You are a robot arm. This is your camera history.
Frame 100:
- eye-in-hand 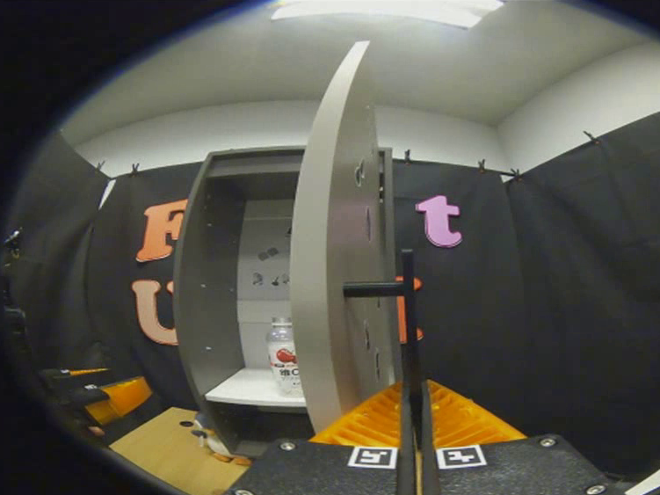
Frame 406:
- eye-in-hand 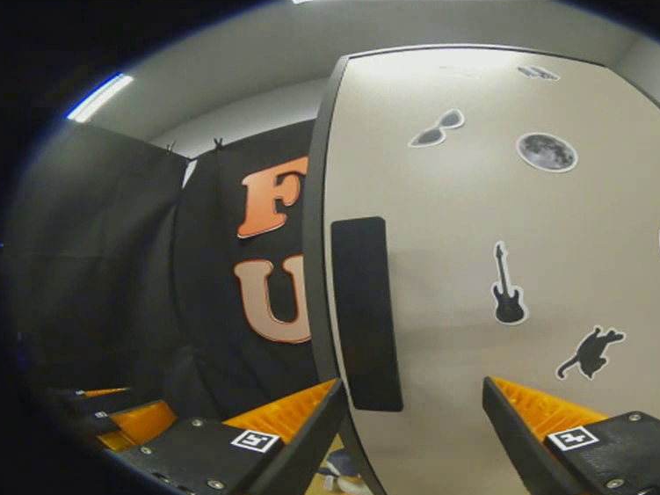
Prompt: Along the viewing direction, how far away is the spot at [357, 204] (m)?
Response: Measured from the camera, the spot at [357, 204] is 0.20 m away.

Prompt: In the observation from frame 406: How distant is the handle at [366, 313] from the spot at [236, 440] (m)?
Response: Straight-line distance, the spot at [236, 440] to the handle at [366, 313]: 0.12 m.

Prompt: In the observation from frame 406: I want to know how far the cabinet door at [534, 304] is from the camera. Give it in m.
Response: The estimated depth of the cabinet door at [534, 304] from the camera is 0.13 m.

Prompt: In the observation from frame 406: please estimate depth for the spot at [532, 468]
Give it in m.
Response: The spot at [532, 468] appears at a camera distance of 0.05 m.

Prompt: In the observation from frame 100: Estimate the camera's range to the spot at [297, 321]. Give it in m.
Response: The distance between the lens and the spot at [297, 321] is 0.10 m.

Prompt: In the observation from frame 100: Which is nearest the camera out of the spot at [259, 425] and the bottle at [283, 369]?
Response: Looking at the spot at [259, 425] and the bottle at [283, 369], what sits nearer the lens is the bottle at [283, 369].

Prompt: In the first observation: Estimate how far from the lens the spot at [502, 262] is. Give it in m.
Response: The scene depth at the spot at [502, 262] is 0.99 m.

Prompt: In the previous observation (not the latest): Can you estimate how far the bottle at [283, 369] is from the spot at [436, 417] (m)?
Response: The actual distance between the spot at [436, 417] and the bottle at [283, 369] is close to 0.45 m.

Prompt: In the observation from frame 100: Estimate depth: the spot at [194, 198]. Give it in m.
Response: The camera's distance to the spot at [194, 198] comes out to 0.52 m.

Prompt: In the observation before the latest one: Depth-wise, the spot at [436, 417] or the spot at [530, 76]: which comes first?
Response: Between the spot at [530, 76] and the spot at [436, 417], the nearer to the camera turns out to be the spot at [436, 417].

